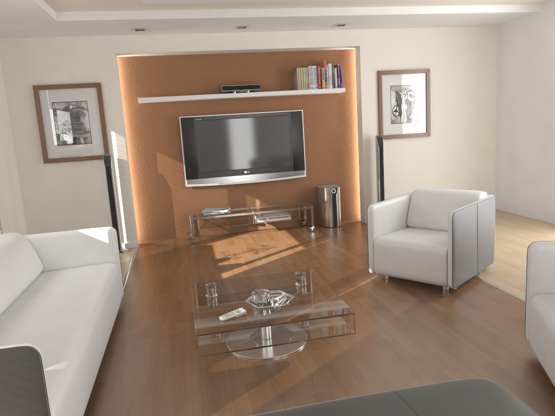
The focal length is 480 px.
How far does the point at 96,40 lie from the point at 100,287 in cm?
348

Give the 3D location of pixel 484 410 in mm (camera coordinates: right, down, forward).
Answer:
(725, 711, 1685)

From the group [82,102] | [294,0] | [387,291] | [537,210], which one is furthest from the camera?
[537,210]

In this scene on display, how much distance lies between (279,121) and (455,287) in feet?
11.0

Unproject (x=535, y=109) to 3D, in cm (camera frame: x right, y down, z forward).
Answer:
(319, -122, 594)

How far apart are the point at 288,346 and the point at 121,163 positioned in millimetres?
3656

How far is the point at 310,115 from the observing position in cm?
640

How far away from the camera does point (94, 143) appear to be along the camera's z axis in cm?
567

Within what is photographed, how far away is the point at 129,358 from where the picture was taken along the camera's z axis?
3.00 meters

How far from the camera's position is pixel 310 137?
21.2 feet

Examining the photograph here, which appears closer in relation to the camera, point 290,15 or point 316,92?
point 290,15

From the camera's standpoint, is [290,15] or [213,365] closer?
[213,365]

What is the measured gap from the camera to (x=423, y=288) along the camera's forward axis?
12.8 ft

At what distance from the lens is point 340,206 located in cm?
640

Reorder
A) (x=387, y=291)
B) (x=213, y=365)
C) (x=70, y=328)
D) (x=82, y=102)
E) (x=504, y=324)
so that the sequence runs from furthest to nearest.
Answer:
(x=82, y=102) → (x=387, y=291) → (x=504, y=324) → (x=213, y=365) → (x=70, y=328)

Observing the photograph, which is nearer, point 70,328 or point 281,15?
point 70,328

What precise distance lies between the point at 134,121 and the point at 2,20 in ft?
5.85

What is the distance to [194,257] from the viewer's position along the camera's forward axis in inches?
209

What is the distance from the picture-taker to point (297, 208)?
6108 millimetres

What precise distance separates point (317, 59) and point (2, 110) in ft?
12.4

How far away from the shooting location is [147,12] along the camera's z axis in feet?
15.9

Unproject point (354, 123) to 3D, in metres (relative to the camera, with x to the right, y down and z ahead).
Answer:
(1.05, -1.15, 6.54)

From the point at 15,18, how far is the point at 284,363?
404cm
